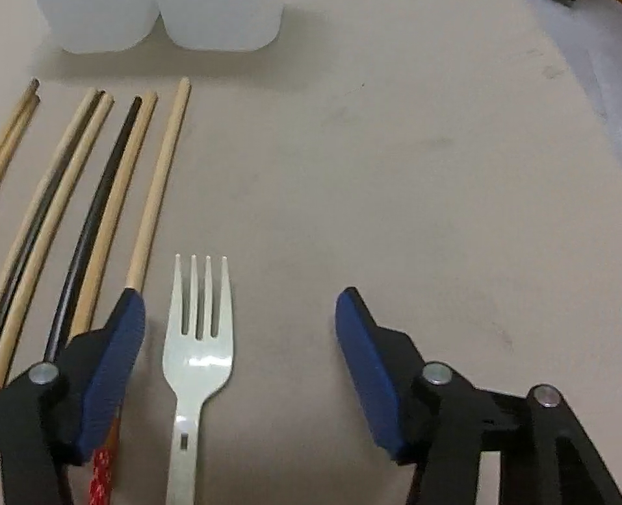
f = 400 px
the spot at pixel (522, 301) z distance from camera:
0.139 metres.
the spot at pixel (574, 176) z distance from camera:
0.165 metres.
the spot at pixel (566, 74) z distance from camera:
0.198 metres.
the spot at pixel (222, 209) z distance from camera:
0.148 metres.
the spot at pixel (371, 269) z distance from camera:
0.142 metres.
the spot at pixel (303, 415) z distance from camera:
0.120 metres.
